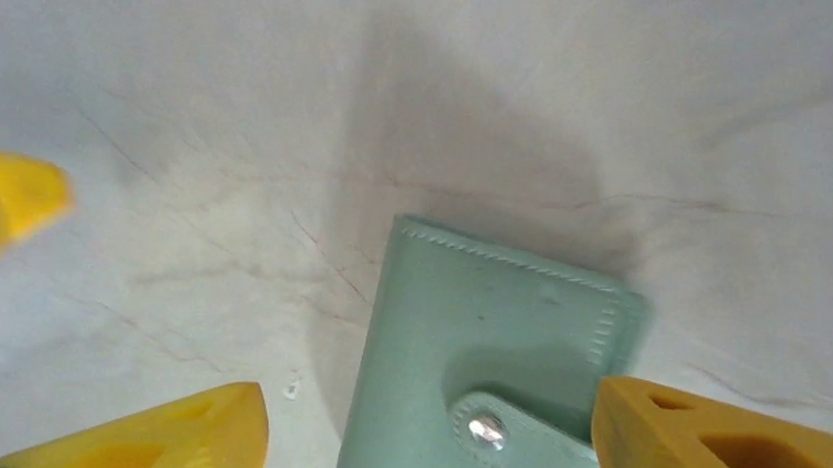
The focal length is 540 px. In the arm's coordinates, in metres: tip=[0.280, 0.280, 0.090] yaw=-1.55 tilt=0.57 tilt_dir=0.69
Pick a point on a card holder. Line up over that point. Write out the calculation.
Card holder: at (495, 341)
Spot straight below the gripper: (511, 324)
Gap right in the image ≈ -0.005 m
Gap up in the image ≈ -0.005 m
Image right, in the arm's axes = (cos(yaw), sin(yaw)) = (cos(-1.55), sin(-1.55)) = (0.021, -1.000)
Image up, in the arm's axes = (-sin(yaw), cos(yaw)) = (1.000, 0.021)
Move = gap right × image right + gap up × image up = -0.005 × (0.021, -1.000) + (-0.005) × (1.000, 0.021) = (-0.005, 0.005) m
Target = tip + move = (0.280, 0.280) + (-0.005, 0.005) = (0.275, 0.285) m
Distance to move = √((-0.005)² + 0.005²) = 0.007 m
Lined up to begin with (within 0.02 m)? 0.007 < 0.02, so yes
